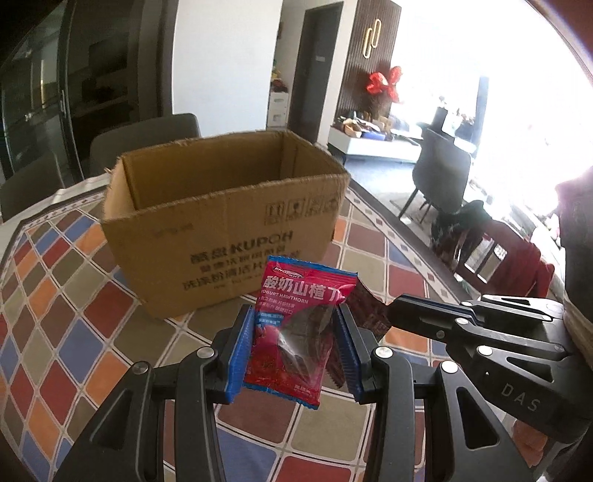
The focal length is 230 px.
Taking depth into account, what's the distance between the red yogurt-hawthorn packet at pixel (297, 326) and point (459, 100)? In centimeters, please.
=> 462.2 cm
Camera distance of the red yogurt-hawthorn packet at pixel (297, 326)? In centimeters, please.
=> 11.5 cm
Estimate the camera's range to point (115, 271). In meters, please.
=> 0.264 m
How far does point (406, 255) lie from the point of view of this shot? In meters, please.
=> 0.374 m
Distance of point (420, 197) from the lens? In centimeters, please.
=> 217.1 cm
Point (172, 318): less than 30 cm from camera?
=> Yes
